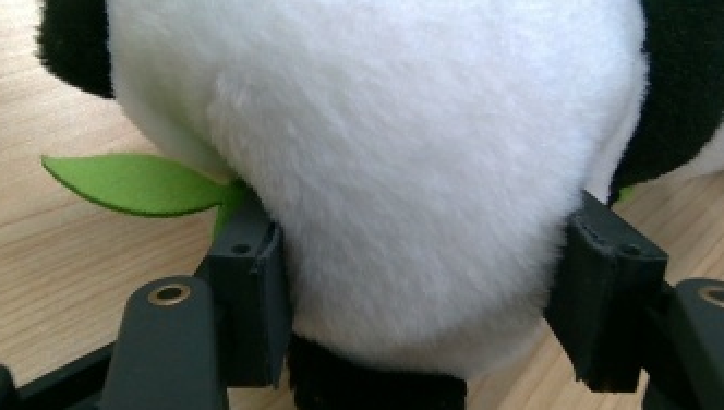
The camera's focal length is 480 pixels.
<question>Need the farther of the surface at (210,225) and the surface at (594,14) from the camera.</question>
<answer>The surface at (210,225)</answer>
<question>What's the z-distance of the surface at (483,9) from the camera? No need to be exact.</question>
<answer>~0.09 meters</answer>
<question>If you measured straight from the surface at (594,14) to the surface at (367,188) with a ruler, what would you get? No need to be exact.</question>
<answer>~0.06 meters</answer>
